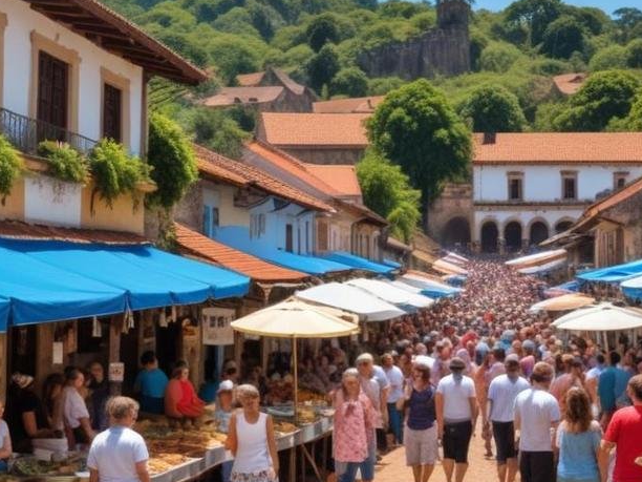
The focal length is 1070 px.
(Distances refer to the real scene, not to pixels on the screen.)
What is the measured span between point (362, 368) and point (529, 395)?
376 centimetres

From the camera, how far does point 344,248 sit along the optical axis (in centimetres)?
4062

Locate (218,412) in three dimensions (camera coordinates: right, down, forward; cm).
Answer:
(-128, 213, 1330)

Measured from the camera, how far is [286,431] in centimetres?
1369

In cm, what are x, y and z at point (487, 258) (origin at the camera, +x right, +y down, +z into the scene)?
(1227, 132, 7877)

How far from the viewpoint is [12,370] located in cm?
1312

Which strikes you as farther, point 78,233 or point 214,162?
point 214,162

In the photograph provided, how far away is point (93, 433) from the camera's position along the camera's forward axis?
12078 millimetres

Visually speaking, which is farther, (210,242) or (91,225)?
(210,242)

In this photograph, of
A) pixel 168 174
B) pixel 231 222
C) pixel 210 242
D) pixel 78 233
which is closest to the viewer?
pixel 78 233

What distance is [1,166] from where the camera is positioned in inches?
463

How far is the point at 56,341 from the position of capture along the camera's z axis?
13594mm

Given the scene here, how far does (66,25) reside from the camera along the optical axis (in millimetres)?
14626

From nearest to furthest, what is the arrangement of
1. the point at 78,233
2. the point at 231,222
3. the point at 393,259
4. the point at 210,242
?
the point at 78,233 < the point at 210,242 < the point at 231,222 < the point at 393,259

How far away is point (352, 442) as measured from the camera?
40.5ft

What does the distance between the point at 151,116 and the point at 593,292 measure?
2271cm

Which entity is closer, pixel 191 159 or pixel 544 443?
pixel 544 443

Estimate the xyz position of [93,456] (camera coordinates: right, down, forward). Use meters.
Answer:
(-1.75, 1.66, 8.20)

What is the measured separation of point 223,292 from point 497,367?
14.9ft

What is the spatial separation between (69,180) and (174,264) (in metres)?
1.99

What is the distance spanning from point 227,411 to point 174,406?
0.66 metres

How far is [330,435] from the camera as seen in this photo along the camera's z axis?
15.5m

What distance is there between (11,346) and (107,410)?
514 centimetres
